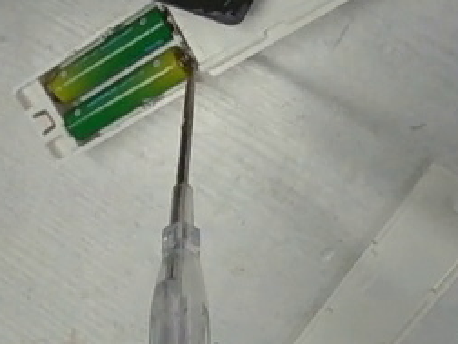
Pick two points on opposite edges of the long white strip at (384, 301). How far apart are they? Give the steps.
Real span ≈ 2.8 cm
Endpoints: (349, 274), (414, 324)
Span in the image = √((414 − 349)² + (324 − 274)²) = 82 px
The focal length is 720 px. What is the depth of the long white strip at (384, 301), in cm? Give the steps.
Distance from the camera = focal length × real span / span in the image = 720 × 2.8 / 82 = 24.6 cm
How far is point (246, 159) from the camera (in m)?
0.236
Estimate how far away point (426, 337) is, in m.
0.244
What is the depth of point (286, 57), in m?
0.219
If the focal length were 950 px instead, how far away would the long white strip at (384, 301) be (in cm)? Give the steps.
Distance from the camera = focal length × real span / span in the image = 950 × 2.8 / 82 = 32.4 cm
